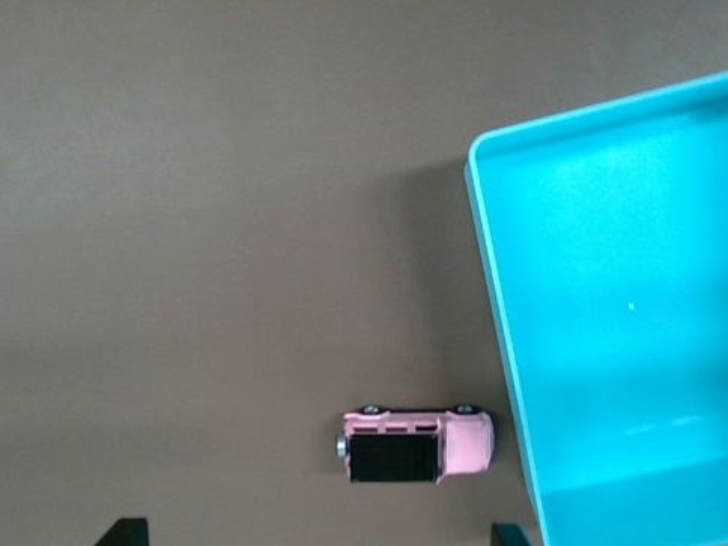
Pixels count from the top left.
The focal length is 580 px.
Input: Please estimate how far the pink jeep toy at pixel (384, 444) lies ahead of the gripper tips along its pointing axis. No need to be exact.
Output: About 0.30 metres
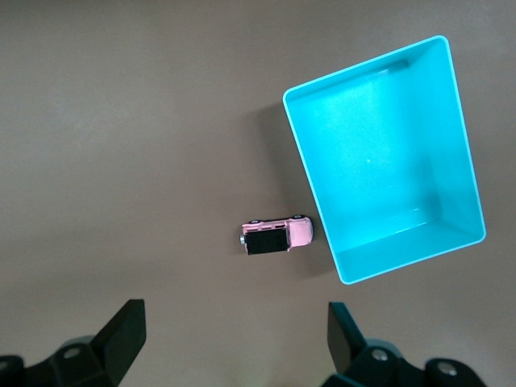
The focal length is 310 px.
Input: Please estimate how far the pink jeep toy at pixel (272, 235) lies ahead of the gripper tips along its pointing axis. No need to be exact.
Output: About 0.38 metres
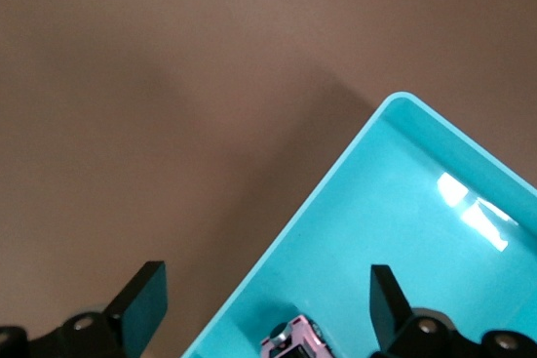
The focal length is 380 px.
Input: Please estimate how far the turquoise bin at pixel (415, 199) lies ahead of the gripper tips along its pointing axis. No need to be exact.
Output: About 0.19 metres
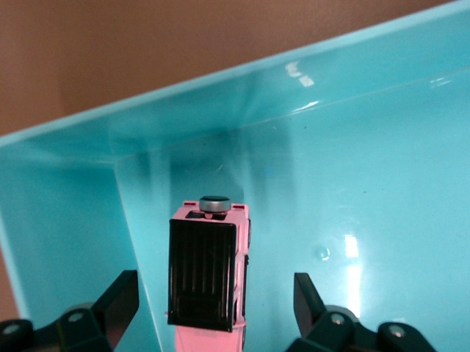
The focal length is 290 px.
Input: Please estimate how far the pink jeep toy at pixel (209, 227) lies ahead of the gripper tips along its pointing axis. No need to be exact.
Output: About 0.01 metres
